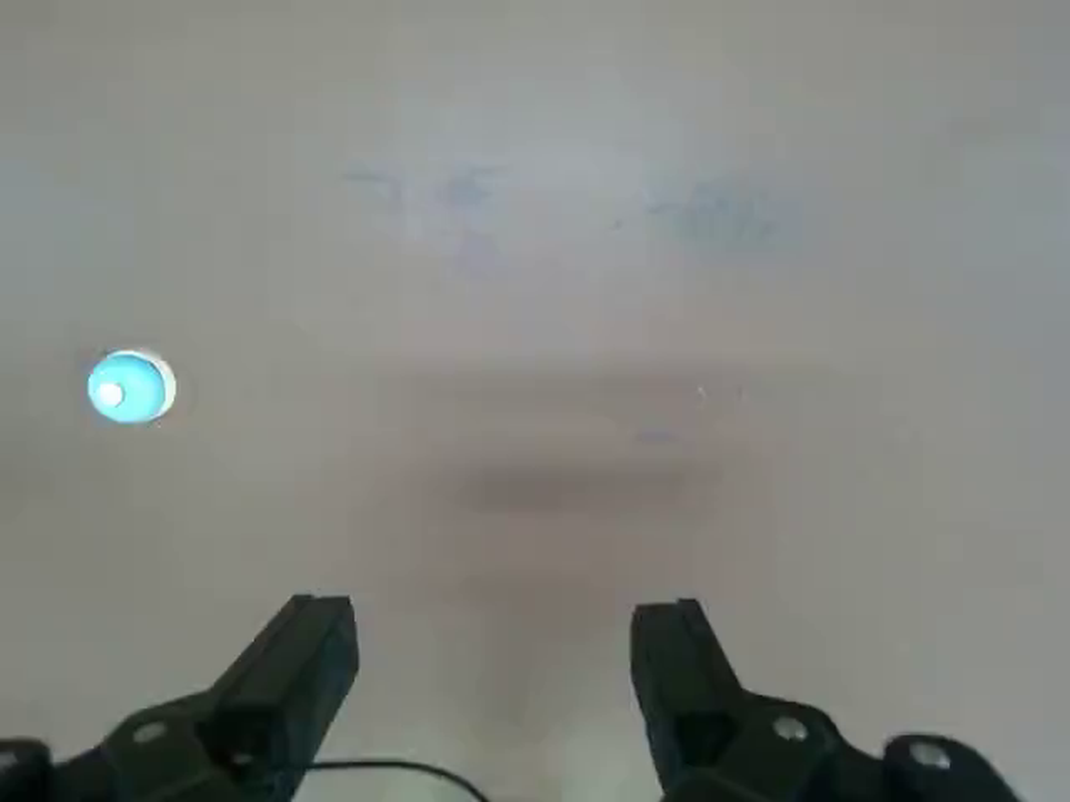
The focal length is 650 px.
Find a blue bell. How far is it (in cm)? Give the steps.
Pixel: (129, 385)
Opposite edges: (132, 350), (132, 423)
Size in the image = 423 - 350 = 73 px
Real size ~ 6.2 cm
Distance = focal length * real size / size in the image = 650 * 6.2 / 73 = 55.2 cm
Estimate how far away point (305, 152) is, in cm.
51.7
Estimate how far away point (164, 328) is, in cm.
55.0
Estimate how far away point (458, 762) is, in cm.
66.3
